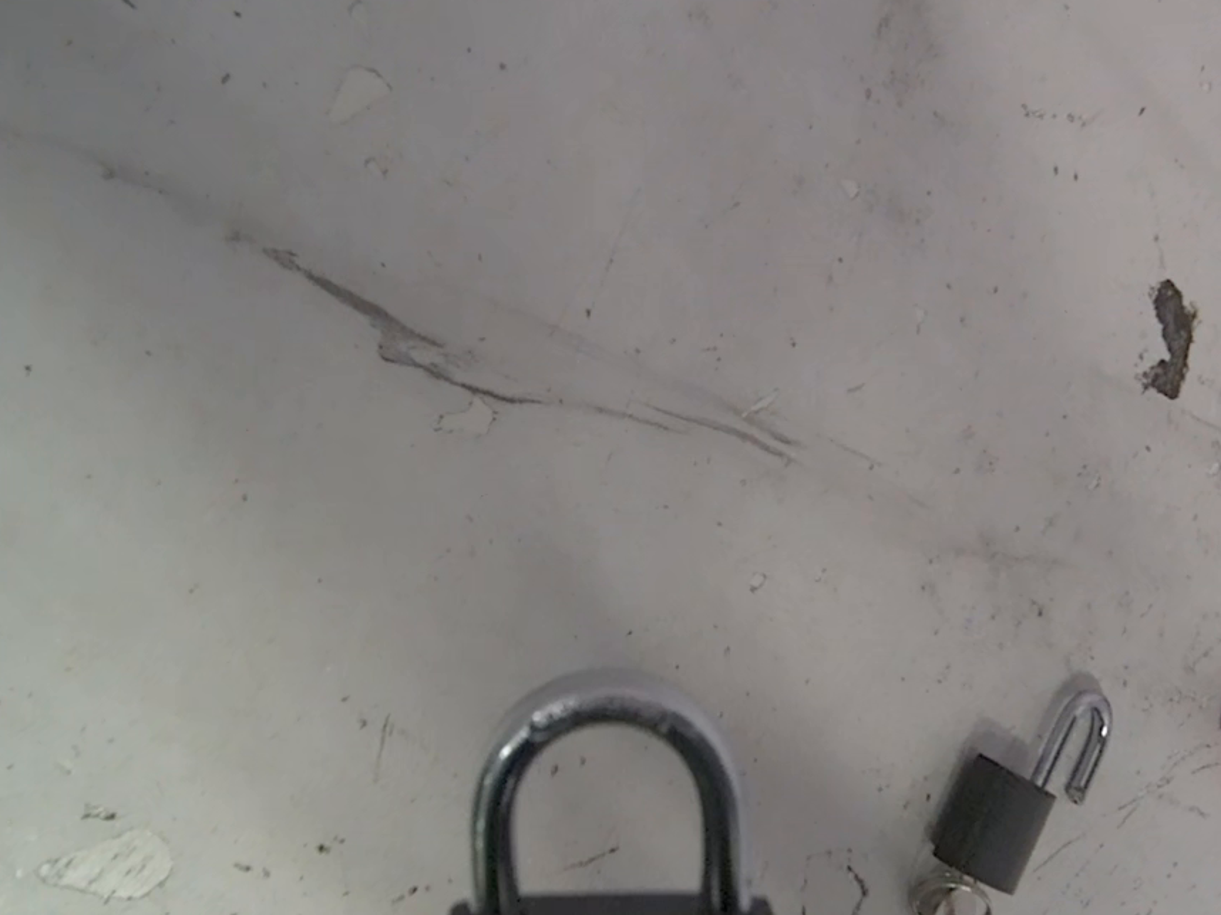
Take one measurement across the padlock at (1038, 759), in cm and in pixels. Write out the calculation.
Physical size ≈ 6.6 cm
Opposite edges: (954, 870), (1096, 684)
Apparent size = √((1096 − 954)² + (870 − 684)²) = 234 px
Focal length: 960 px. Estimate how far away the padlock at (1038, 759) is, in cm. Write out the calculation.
Distance from the camera = focal length × physical size / apparent size = 960 × 6.6 / 234 = 27.1 cm
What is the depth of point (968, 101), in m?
0.223
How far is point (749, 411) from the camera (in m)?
0.209
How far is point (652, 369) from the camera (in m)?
0.197
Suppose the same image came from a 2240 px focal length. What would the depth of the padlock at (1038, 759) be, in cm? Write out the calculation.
Distance from the camera = focal length × physical size / apparent size = 2240 × 6.6 / 234 = 63.2 cm
